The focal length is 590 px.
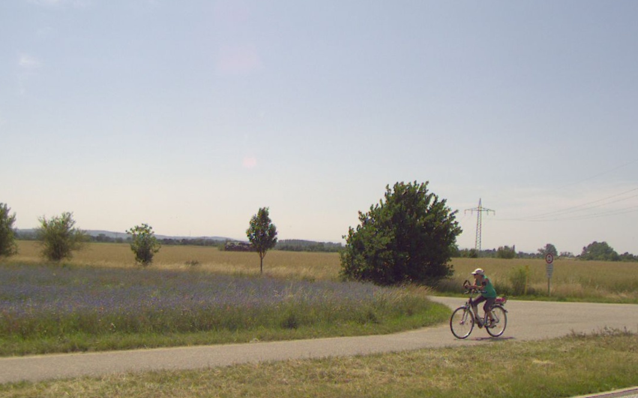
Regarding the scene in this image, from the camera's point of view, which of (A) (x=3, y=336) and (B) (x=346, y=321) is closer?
(A) (x=3, y=336)

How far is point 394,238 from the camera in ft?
123

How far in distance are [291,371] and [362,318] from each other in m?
7.21

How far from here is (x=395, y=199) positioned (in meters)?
37.8

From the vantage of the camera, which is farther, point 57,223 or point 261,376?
point 57,223

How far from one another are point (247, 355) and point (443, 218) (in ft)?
97.5

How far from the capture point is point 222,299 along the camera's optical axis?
1360 centimetres

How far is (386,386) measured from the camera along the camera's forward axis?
22.8 feet

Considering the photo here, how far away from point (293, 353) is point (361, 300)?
7268mm

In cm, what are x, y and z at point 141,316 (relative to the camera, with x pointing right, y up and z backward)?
(-376, -238, -1206)

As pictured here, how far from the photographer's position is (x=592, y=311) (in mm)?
21355

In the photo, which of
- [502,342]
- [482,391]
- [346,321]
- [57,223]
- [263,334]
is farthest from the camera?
[57,223]

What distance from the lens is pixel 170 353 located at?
946 cm

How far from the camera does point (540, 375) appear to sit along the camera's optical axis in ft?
26.0

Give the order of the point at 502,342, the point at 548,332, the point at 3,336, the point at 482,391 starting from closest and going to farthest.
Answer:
the point at 482,391 < the point at 3,336 < the point at 502,342 < the point at 548,332

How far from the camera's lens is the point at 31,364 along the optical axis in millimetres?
8048

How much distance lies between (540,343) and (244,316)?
6.19 metres

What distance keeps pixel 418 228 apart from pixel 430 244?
5.30 ft

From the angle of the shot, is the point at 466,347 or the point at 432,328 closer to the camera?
the point at 466,347

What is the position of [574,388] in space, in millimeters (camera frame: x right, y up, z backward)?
(3165, -2278, -7490)

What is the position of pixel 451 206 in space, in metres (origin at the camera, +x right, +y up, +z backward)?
(8.30, -0.51, -38.52)

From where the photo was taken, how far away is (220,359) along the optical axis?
29.7 feet

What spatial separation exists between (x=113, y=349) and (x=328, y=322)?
544cm
